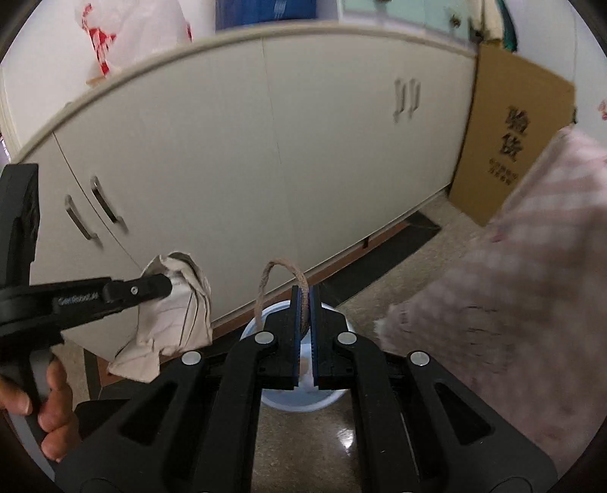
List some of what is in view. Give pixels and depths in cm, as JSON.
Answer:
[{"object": "light blue bin", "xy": [304, 402], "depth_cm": 36.0}, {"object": "white cabinet", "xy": [266, 163], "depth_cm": 44.7}]

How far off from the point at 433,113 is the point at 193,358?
2.759 feet

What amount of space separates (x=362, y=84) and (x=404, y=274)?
65.8cm

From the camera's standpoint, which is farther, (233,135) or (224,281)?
(224,281)

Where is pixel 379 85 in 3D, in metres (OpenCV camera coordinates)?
(0.177, -0.353, 0.455)

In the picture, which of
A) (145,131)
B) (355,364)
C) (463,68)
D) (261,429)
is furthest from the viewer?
(463,68)

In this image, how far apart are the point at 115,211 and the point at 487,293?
52.5cm

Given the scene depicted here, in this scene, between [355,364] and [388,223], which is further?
[388,223]

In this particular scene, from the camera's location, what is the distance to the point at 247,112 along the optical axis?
14.16 inches

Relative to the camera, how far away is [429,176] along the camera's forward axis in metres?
0.845

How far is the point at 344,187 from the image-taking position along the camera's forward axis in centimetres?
61.6

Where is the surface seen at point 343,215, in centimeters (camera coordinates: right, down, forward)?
(11.1, -5.5, 69.0)

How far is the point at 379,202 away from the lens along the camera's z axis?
755 millimetres

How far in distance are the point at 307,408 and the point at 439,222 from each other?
0.946m

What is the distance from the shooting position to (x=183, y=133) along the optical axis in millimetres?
318

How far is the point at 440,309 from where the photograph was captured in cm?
20.7

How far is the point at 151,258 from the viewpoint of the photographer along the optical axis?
42.1cm

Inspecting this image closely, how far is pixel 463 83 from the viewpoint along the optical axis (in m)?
0.593
